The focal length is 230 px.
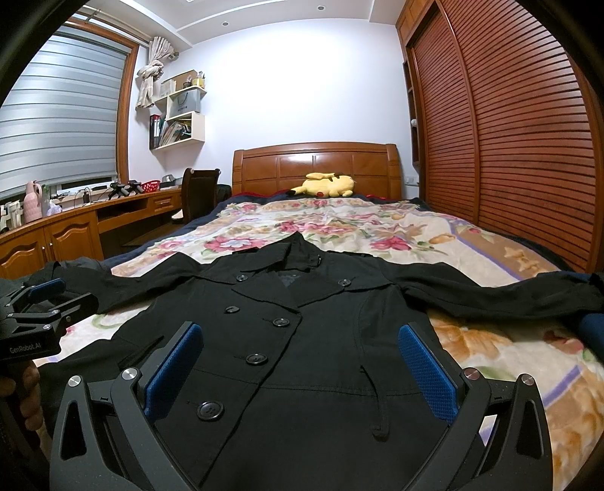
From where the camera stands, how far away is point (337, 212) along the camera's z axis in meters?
1.43

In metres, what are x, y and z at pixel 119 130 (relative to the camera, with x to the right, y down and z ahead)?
(-1.556, -1.121, 1.357)

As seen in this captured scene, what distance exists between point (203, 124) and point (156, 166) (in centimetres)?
63.8

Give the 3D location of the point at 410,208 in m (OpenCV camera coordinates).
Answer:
(0.744, -0.376, 1.518)

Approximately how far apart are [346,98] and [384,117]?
1.230ft

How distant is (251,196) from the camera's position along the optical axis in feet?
6.00

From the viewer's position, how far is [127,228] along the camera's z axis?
4.256 ft

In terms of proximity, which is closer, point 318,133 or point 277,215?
point 277,215

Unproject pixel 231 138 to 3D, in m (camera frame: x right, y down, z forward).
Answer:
(-0.657, -1.154, 1.949)

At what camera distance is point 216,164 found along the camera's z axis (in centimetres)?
204.8

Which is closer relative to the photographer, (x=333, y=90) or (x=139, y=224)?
(x=139, y=224)

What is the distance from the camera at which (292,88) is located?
69.25 inches

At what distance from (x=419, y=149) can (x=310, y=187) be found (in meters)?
0.90

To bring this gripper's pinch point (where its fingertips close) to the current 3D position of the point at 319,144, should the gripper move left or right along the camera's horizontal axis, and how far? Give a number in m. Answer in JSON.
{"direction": "right", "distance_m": 0.137}

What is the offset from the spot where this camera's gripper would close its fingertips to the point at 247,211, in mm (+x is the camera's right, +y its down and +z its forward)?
(-387, -389, 1480)

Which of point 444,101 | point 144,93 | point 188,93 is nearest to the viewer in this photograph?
point 444,101

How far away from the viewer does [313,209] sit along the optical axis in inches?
60.71

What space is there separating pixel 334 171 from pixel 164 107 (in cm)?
181.6

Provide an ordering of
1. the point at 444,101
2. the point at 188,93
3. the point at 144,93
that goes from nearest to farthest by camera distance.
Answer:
the point at 444,101
the point at 144,93
the point at 188,93

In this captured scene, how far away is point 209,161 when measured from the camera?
80.44 inches

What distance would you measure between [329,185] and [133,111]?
1929mm

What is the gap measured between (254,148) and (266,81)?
27.44 inches

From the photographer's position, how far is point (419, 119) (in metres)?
1.40

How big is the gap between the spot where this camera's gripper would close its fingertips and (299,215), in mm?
1313

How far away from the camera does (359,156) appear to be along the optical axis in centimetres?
187.9

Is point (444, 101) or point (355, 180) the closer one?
point (444, 101)
